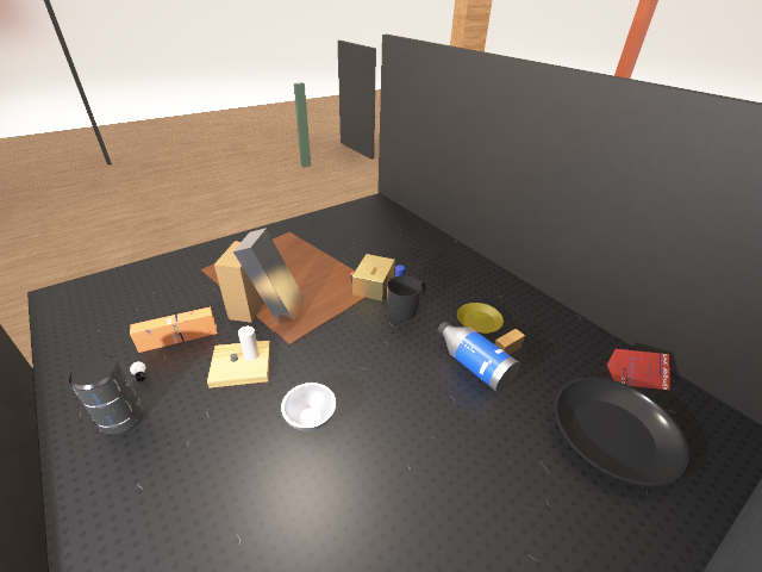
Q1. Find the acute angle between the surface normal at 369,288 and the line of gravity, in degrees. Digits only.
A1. 90

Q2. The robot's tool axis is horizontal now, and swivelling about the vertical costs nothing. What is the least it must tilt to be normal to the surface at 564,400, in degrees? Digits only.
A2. 52

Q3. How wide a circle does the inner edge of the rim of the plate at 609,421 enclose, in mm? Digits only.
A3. 192

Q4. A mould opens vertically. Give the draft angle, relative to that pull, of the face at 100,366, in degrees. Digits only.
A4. 90

